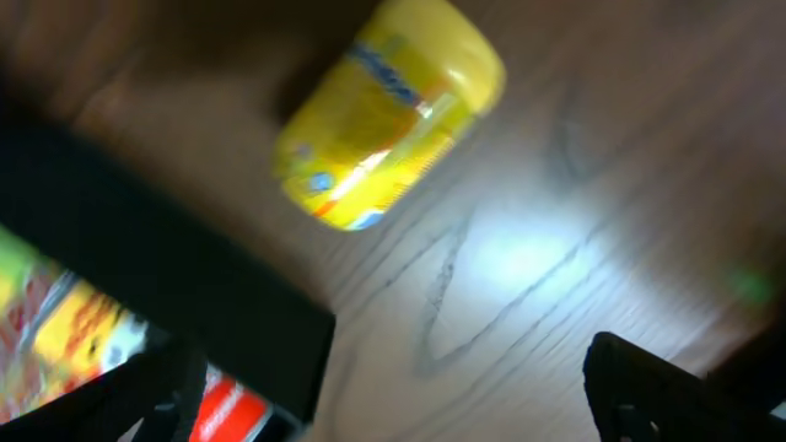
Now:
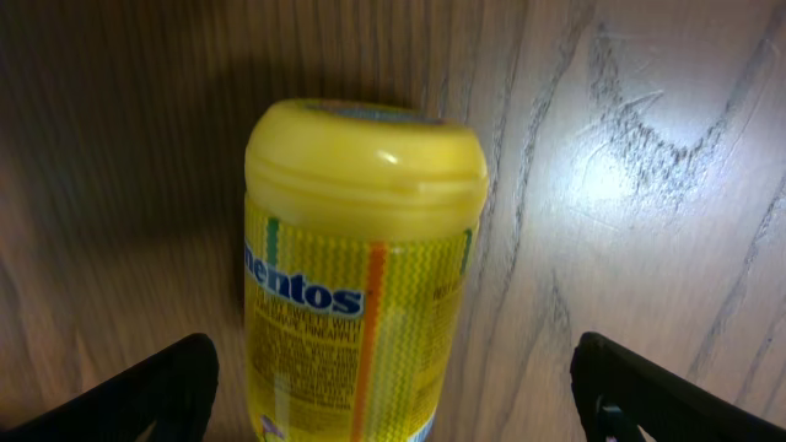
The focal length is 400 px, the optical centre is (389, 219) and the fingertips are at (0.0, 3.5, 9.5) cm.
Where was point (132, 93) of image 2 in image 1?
out of view
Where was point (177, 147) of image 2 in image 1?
out of view
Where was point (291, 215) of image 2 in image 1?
[413, 38]
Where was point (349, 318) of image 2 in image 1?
[402, 106]
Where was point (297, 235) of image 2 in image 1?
[408, 49]
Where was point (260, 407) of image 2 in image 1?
[305, 137]
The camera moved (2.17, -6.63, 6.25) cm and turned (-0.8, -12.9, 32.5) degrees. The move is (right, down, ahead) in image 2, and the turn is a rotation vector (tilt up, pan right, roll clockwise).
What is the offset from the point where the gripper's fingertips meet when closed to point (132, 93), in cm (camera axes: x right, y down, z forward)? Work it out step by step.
Match in image 1: out of view, so can't triangulate
Depth ≈ 12.3 cm
Right of the camera = (x - centre x) × depth / focal length = (132 - 389) × 12.3 / 400 = -7.9 cm
Down from the camera = (y - centre y) × depth / focal length = (93 - 219) × 12.3 / 400 = -3.9 cm
Offset = (right, down, depth) - fingertips = (-7.9, -3.9, 12.3) - (0.0, 3.5, 9.5) = (-7.9, -7.4, 2.8) cm
Would the fingertips close on that exact spot? no
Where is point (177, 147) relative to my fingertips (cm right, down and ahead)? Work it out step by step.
Match in image 1: out of view, so can't triangulate
Depth ≈ 12.8 cm
Right of the camera = (x - centre x) × depth / focal length = (177 - 389) × 12.8 / 400 = -6.8 cm
Down from the camera = (y - centre y) × depth / focal length = (147 - 219) × 12.8 / 400 = -2.3 cm
Offset = (right, down, depth) - fingertips = (-6.8, -2.3, 12.8) - (0.0, 3.5, 9.5) = (-6.8, -5.8, 3.3) cm
Would the fingertips close on that exact spot? no
